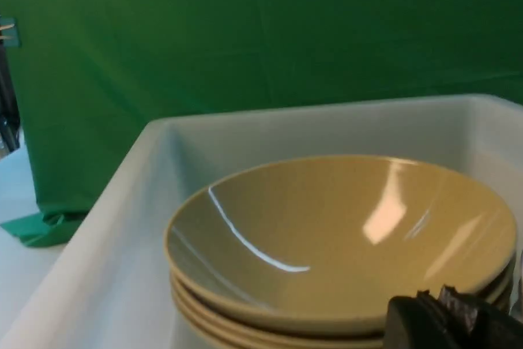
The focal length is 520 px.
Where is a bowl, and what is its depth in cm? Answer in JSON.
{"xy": [342, 241], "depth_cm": 41.7}
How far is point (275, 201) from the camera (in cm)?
43.2
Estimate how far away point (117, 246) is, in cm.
31.2
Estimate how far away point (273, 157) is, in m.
0.644
